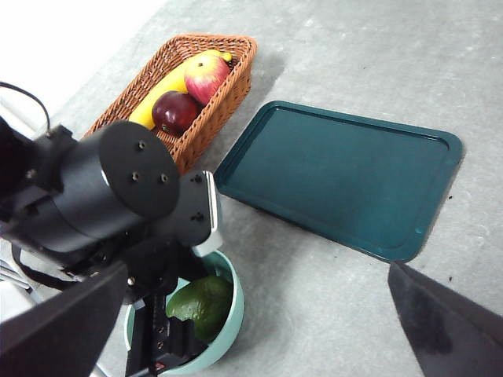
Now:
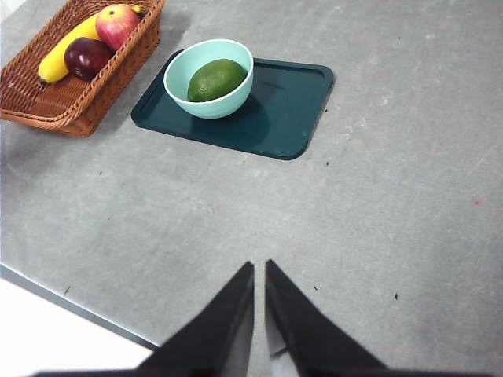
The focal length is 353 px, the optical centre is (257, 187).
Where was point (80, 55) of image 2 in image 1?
[167, 111]
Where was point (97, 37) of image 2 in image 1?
[185, 89]
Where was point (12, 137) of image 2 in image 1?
hidden
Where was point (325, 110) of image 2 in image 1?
[450, 196]
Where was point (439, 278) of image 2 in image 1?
out of view
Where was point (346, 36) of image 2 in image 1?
[482, 90]
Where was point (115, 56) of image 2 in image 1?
[201, 116]
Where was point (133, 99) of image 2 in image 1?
[217, 157]
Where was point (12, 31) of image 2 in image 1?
[113, 70]
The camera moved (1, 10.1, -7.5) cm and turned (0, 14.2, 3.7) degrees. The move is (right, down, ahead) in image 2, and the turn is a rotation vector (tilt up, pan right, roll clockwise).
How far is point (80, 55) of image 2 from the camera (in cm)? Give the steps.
In image 1: (167, 111)
Lens distortion: small
With the camera's turn undone = (167, 111) rotated by (0, -14.2, -3.7) degrees = (60, 113)
Disparity in y = 113 - 55 = 58 px
Pixels from centre = 113 - 187 = -74 px
Depth = (focal length * move down - pixels from centre * move ahead) / disparity = (353 * 10.1 - (-74) * (-7.5)) / 58 = (3565.3 - 555) / 58 = 3010.3 / 58 = 51.9 cm
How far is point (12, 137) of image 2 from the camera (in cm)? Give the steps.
In image 1: hidden, so can't triangulate
Depth by eye ≈ 55.1 cm
